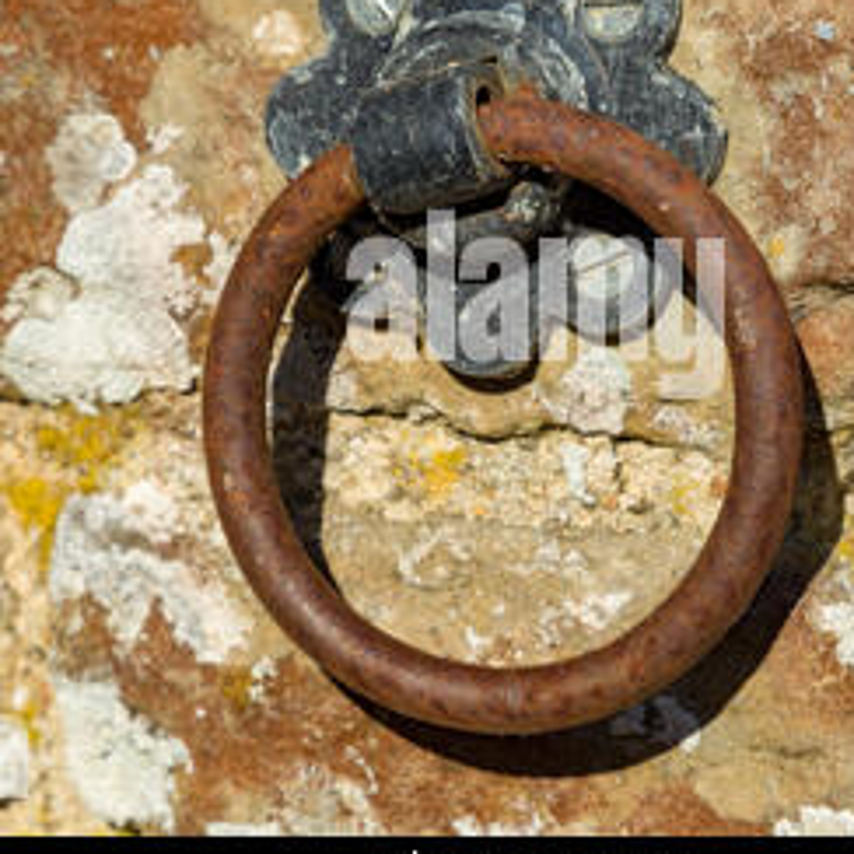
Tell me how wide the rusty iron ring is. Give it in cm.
10.1 cm

